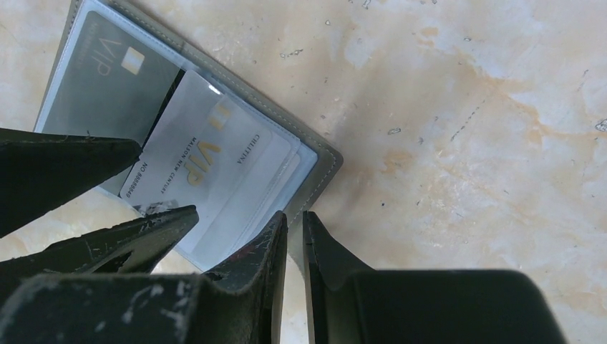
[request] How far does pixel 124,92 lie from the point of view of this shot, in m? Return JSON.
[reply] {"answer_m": 0.155}
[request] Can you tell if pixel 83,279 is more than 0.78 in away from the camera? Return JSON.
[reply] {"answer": true}
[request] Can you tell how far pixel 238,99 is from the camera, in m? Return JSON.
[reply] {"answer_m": 0.149}
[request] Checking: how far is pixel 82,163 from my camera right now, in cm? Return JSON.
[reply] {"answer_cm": 13.9}
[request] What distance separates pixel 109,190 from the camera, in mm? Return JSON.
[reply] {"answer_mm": 176}
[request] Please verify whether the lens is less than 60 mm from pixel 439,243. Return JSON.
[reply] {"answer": false}
